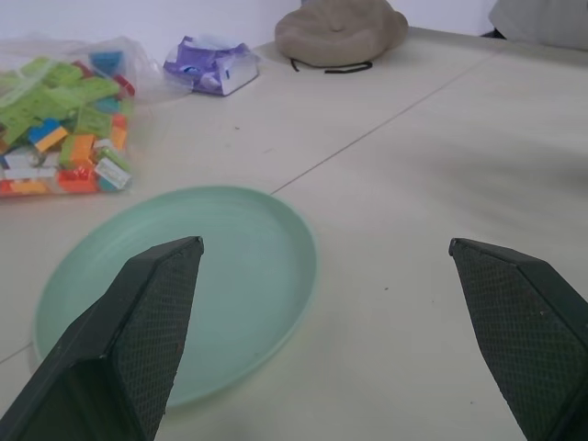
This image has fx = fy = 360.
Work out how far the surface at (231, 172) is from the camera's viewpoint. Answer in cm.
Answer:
38.1 cm
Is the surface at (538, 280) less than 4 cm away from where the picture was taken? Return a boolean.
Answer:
false
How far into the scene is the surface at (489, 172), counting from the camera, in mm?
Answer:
345 mm
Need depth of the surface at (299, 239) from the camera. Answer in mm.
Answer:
279 mm
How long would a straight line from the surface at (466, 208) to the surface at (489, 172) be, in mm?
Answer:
66 mm
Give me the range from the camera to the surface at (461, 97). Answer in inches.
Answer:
18.9 in
